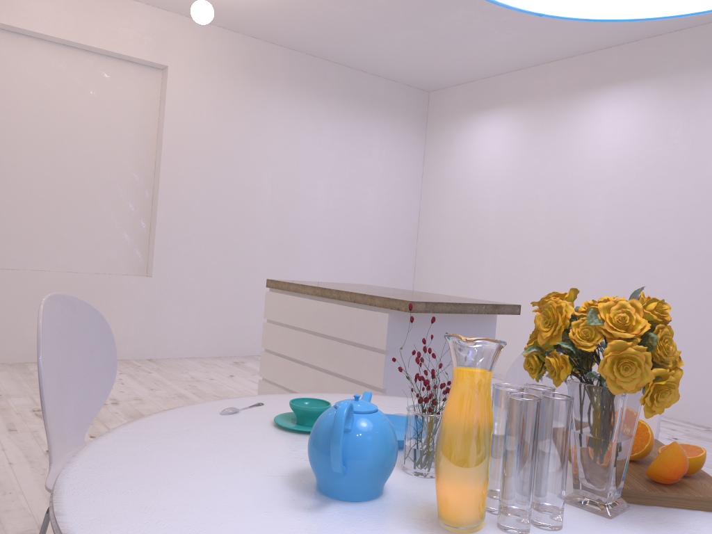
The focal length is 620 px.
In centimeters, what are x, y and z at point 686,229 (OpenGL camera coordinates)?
(245, 28, -458)

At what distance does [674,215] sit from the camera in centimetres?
465

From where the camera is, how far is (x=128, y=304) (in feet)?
16.7

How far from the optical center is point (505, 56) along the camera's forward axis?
220 inches

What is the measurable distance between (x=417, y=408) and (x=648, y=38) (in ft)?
16.0

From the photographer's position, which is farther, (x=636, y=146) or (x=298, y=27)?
(x=298, y=27)

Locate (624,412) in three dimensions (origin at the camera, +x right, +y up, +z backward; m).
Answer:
(0.40, -0.22, -0.92)

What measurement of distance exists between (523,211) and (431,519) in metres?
5.21

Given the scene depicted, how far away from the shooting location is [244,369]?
512 centimetres

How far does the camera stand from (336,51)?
19.2ft

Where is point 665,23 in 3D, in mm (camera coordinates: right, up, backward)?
(2315, 1820, -4618)

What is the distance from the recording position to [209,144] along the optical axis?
543 centimetres

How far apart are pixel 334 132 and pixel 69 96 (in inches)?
95.9

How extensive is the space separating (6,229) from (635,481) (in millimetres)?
4830

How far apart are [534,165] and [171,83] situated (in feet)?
10.9

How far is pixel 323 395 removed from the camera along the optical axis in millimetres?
1579

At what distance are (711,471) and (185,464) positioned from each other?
3.30 meters

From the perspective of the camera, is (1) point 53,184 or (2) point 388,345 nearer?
(2) point 388,345

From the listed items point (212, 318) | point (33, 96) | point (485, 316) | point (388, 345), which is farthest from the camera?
point (212, 318)

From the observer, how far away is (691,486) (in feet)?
3.37

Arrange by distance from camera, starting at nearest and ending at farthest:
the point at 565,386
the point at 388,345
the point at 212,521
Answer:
the point at 212,521
the point at 565,386
the point at 388,345

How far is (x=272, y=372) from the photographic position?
319cm

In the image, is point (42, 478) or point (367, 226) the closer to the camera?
point (42, 478)
